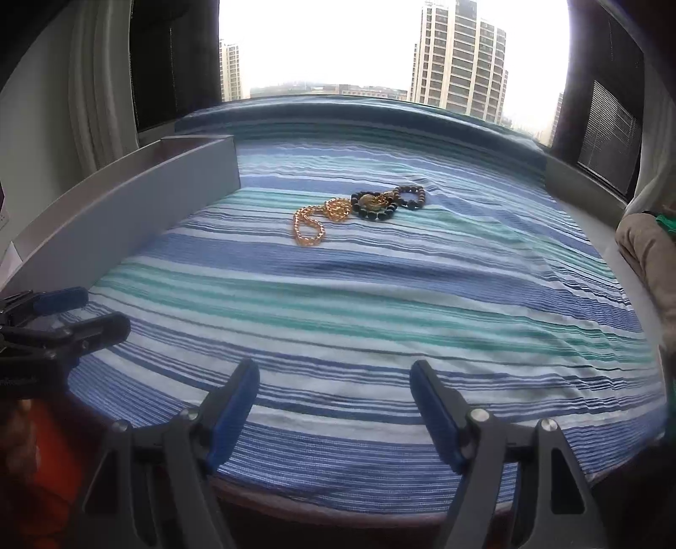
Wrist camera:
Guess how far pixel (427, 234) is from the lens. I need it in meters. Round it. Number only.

0.31

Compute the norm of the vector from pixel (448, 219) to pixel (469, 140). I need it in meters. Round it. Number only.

0.41

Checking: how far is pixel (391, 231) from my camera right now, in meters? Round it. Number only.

0.31

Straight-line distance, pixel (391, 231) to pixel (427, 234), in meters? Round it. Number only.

0.05

